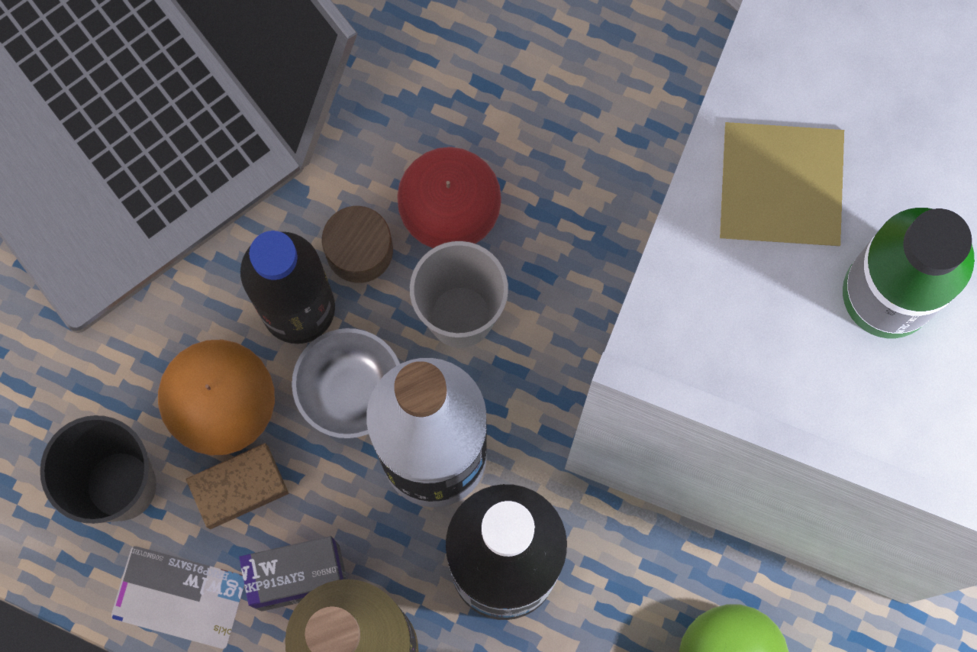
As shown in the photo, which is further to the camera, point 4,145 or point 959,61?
point 4,145

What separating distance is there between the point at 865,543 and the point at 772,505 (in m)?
0.062

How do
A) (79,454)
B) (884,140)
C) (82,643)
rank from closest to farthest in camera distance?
(884,140), (79,454), (82,643)

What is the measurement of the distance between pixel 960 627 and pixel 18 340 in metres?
0.714

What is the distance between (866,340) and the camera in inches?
40.88

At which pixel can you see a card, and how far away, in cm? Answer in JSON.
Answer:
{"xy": [178, 597], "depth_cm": 139.1}

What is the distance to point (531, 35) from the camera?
1475 mm

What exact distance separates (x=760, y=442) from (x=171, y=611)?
1.763 ft

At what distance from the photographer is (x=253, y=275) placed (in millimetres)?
1291

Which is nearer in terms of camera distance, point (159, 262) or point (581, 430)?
point (581, 430)

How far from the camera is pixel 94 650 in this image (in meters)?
2.005

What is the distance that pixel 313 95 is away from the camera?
1357mm

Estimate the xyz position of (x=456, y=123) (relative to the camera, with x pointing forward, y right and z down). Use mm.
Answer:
(1461, -24, -152)

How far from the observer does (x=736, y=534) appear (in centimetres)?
138.4

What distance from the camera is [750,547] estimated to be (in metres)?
1.399

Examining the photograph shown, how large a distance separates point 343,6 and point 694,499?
1.545 ft

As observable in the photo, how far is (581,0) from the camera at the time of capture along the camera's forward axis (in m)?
1.480

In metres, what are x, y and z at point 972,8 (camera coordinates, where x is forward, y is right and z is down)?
(1.075, 0.267, -0.175)
